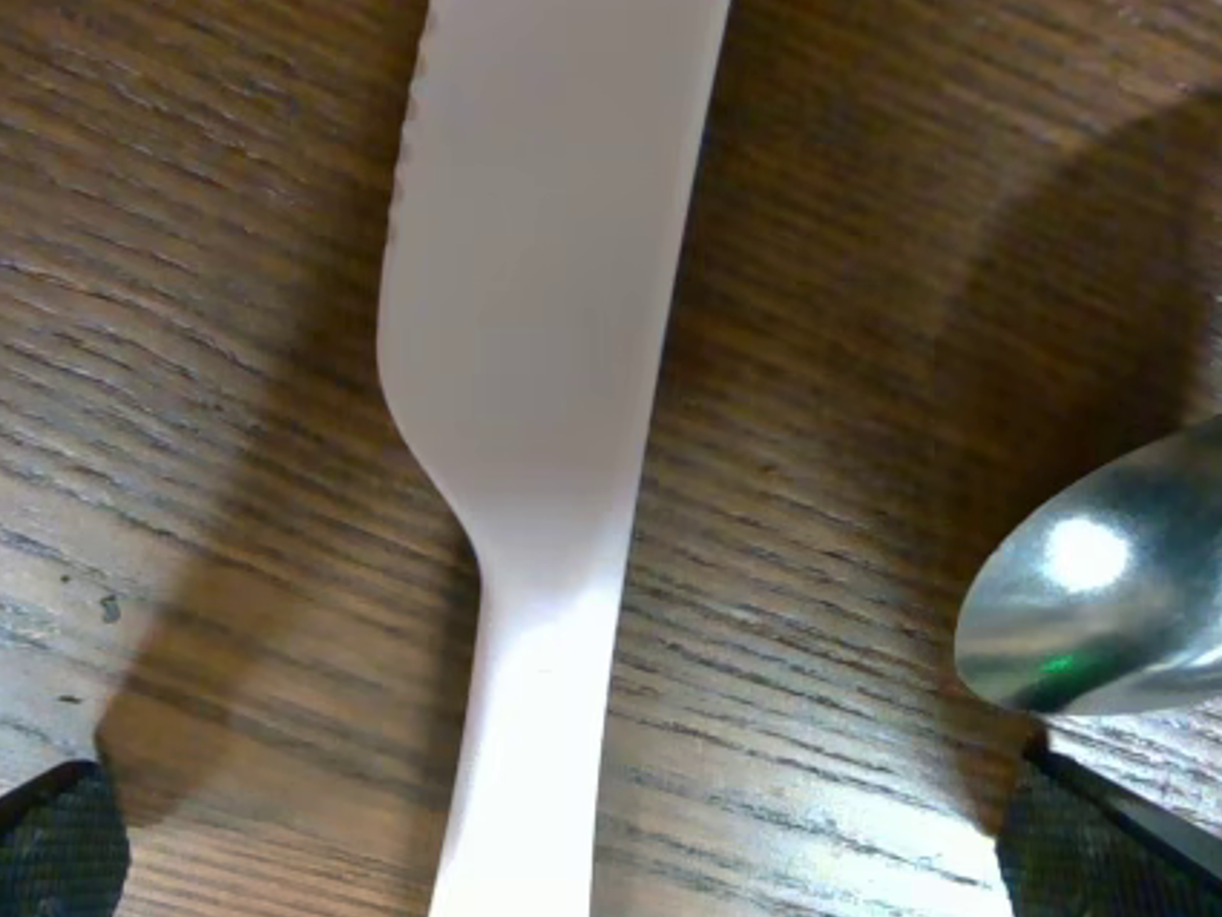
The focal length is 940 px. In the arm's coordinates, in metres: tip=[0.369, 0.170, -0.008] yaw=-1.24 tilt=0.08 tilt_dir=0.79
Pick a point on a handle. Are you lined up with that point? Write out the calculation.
Handle: pixel (513, 895)
Where the gripper would land: (559, 806)
Gap right in the image ≈ -0.005 m
Gap up in the image ≈ -0.013 m
Image right, in the arm's axes = (cos(yaw), sin(yaw)) = (cos(-1.24), sin(-1.24)) = (0.325, -0.946)
Image up, in the arm's axes = (-sin(yaw), cos(yaw)) = (0.946, 0.325)
Move = gap right * image right + gap up * image up = -0.005 * (0.325, -0.946) + (-0.013) * (0.946, 0.325) = (-0.014, 0.001) m
Target = tip + move = (0.369, 0.170) + (-0.014, 0.001) = (0.355, 0.171) m
Distance to move = sqrt((-0.014)^2 + 0.001^2) = 0.014 m
Lined up (within 0.02 m)? 0.014 < 0.02, so yes
